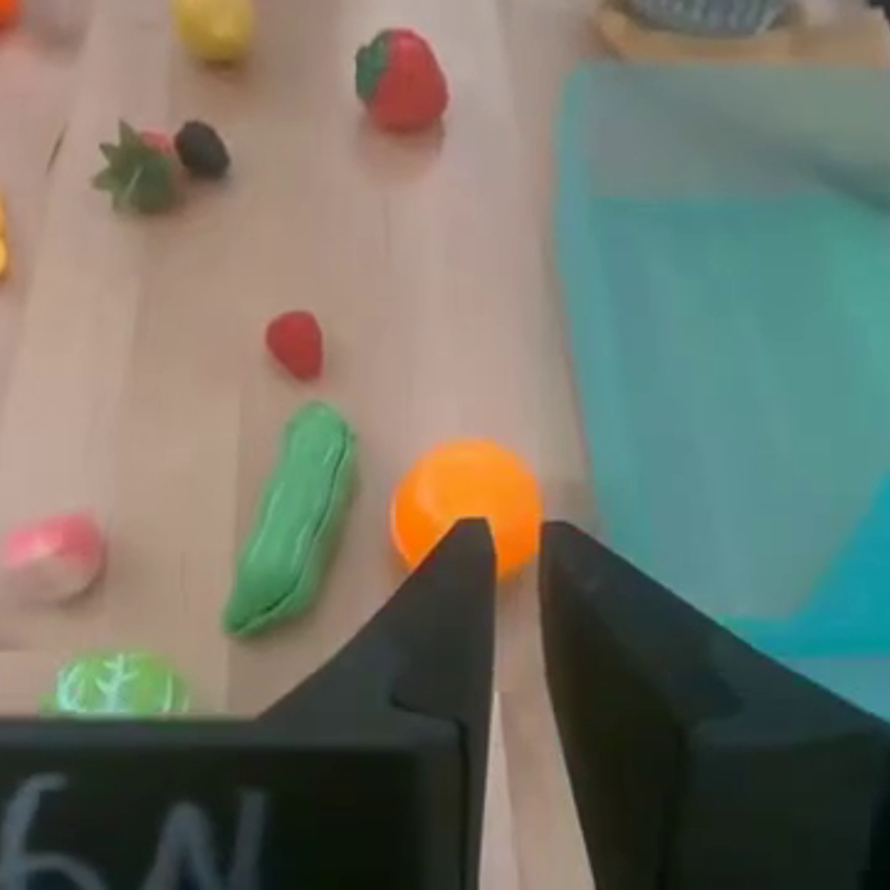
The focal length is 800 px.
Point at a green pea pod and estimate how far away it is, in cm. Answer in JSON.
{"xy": [295, 535], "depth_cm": 27.7}
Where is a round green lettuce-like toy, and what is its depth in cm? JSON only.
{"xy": [114, 683], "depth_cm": 23.6}
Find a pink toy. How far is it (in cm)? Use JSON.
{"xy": [53, 555], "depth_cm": 27.0}
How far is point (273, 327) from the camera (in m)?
0.333
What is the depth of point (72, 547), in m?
0.273
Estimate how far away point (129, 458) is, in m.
0.317
